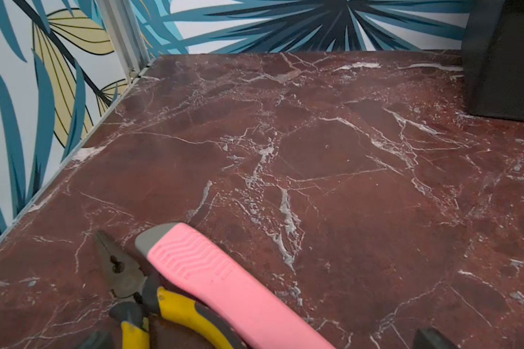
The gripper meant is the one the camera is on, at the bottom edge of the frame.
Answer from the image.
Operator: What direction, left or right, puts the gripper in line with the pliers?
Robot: Left
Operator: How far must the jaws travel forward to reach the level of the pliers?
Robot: ~73 mm
